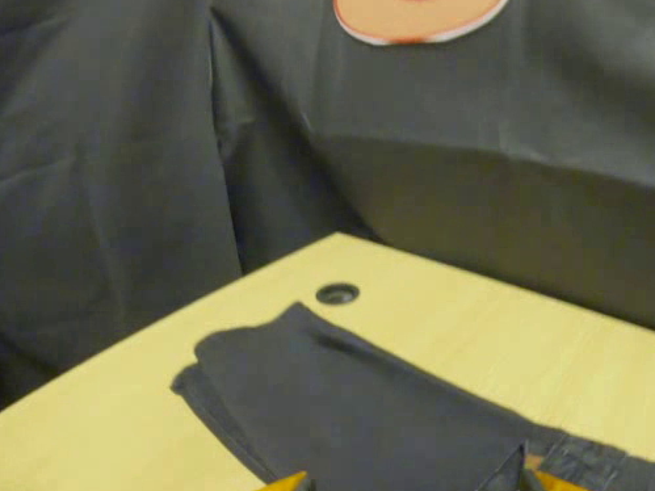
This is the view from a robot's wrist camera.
**Question:** Is the gap between the camera and the wooden table @ (651, 366) smaller than 510 millimetres?
**Answer:** yep

**Question:** Pick the farther one: the dark jeans @ (415, 445) or the surface at (479, 89).
**Answer:** surface at (479, 89)

**Question:** What's the depth of the surface at (184, 67) in this frame? [millimeters] Just the number.
**Answer:** 743

**Question:** Quick one: depth of the surface at (252, 20)? [millimeters] Just the number.
**Answer:** 630

**Question:** Find the distance between the surface at (328, 372) and the camera. [millimeters] Just the number.
**Answer:** 362

**Question:** I'm wondering how far the dark jeans @ (415, 445) is from the wooden table @ (651, 366). [millimeters] Just the number.
**Answer:** 273

